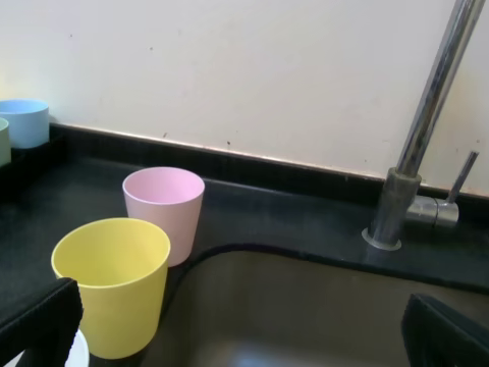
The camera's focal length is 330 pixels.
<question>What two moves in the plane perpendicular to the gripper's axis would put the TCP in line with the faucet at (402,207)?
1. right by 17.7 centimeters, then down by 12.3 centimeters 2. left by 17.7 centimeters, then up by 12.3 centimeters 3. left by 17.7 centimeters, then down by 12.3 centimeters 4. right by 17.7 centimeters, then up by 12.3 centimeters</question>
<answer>1. right by 17.7 centimeters, then down by 12.3 centimeters</answer>
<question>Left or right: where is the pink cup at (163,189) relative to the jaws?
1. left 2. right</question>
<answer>1. left</answer>
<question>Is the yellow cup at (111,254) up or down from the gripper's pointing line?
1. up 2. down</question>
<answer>2. down</answer>
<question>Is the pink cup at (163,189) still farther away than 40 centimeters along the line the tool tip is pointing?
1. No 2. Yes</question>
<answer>1. No</answer>
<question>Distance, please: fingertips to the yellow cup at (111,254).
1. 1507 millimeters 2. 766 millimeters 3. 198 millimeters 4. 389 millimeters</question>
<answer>3. 198 millimeters</answer>
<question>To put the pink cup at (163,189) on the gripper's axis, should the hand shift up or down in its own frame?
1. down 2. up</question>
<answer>1. down</answer>
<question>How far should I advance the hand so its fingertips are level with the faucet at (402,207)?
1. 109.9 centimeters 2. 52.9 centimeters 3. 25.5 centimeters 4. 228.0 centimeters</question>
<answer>3. 25.5 centimeters</answer>
